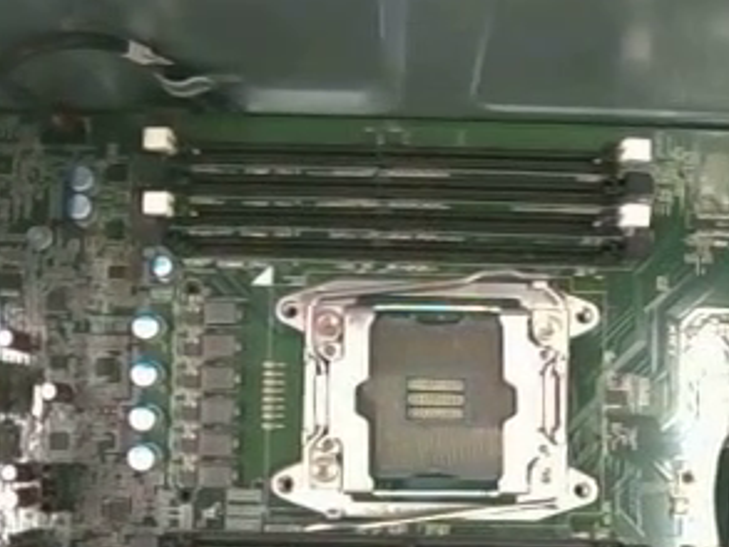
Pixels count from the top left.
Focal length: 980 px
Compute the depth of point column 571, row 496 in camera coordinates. 303 mm.
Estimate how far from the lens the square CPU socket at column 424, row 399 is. 309 mm.
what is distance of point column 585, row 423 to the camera 308 mm.
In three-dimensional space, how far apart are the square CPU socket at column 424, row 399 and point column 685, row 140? 120 mm.
